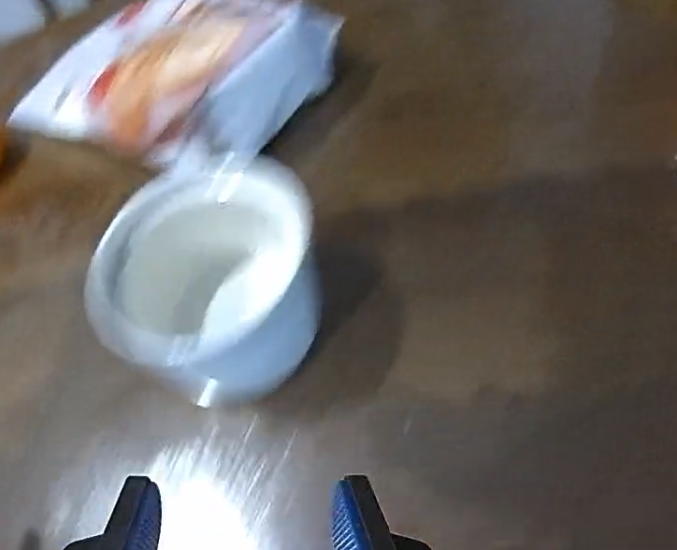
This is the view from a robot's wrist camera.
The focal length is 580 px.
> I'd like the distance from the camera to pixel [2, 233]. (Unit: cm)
About 31.2cm
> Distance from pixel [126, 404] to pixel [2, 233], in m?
About 0.162m
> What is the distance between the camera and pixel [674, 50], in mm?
About 303mm
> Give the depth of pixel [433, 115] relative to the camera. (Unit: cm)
About 29.6cm
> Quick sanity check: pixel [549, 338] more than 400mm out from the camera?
No
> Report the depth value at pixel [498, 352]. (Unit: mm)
About 220mm
